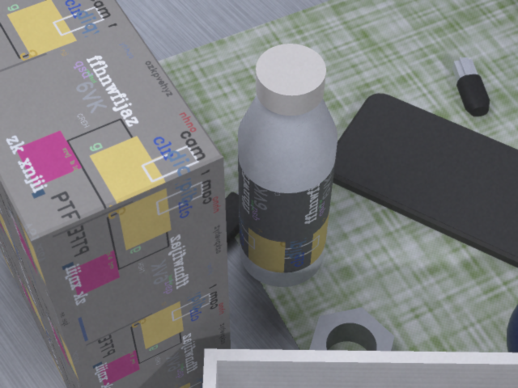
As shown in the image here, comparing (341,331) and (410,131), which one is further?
(410,131)

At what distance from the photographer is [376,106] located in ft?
1.90

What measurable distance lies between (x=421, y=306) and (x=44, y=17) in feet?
0.89

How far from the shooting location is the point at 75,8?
32.7 cm

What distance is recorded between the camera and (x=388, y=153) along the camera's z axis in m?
0.56

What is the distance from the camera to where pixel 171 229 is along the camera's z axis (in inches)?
12.07

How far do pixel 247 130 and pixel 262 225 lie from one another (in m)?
0.06

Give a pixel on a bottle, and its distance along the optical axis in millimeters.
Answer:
[286, 168], 431 millimeters

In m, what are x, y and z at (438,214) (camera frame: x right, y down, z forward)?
(0.099, 0.011, 0.533)

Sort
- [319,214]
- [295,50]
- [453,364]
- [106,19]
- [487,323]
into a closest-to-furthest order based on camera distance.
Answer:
[106,19], [453,364], [295,50], [319,214], [487,323]

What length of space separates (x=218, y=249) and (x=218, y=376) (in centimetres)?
6.4

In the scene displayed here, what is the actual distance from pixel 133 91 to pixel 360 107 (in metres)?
0.29

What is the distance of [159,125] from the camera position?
29.7cm

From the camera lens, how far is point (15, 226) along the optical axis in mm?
311

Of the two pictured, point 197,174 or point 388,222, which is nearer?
point 197,174

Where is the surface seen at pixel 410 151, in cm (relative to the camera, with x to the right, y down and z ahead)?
(8.8, -2.5, 55.9)

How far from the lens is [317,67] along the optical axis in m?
0.41

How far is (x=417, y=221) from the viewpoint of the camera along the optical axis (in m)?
0.54
